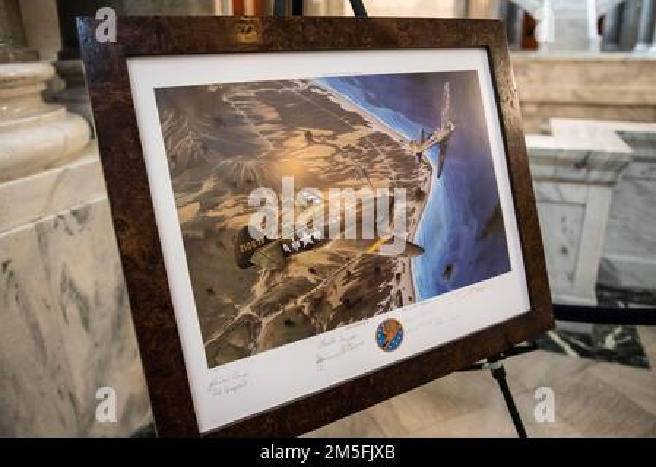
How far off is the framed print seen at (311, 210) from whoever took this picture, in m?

1.36

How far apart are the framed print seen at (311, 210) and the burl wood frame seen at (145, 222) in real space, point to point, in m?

0.33

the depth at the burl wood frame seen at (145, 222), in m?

1.20

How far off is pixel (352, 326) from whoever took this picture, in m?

1.38

